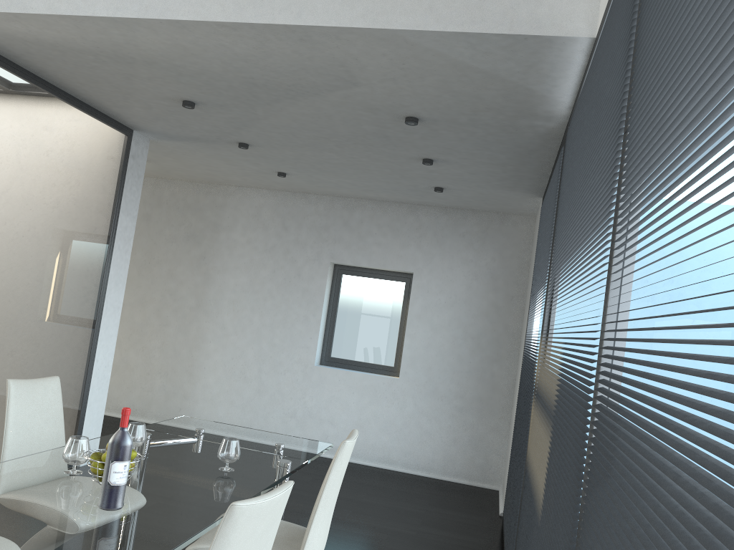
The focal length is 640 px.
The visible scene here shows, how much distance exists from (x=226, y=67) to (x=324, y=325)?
3.79 metres

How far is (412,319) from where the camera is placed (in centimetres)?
648

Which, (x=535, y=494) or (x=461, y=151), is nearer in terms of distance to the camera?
(x=535, y=494)

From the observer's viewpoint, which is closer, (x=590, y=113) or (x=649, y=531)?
(x=649, y=531)

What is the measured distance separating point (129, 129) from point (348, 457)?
11.7 ft

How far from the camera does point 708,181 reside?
2.63 feet

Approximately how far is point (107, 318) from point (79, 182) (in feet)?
3.71

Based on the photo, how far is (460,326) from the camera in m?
6.38

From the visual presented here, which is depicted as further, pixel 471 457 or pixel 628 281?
pixel 471 457

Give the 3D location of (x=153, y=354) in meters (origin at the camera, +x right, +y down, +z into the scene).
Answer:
(-2.35, 0.87, 7.02)

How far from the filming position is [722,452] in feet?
2.09

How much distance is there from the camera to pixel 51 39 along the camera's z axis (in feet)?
11.1

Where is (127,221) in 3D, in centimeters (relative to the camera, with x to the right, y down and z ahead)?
(-195, -44, 519)

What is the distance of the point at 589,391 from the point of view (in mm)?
1549

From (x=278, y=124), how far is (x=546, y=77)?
6.59 ft

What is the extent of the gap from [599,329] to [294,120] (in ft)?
9.84

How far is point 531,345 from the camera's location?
4.23 metres

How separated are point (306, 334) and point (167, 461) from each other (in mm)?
3958

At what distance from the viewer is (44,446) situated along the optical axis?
3.03 meters

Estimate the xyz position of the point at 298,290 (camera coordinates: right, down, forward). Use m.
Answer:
(-0.73, 0.16, 6.75)

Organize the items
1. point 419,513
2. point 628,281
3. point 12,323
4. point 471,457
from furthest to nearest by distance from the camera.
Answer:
point 471,457, point 419,513, point 12,323, point 628,281

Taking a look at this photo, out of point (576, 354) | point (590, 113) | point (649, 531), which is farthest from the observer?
point (590, 113)

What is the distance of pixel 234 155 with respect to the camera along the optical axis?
5.51m
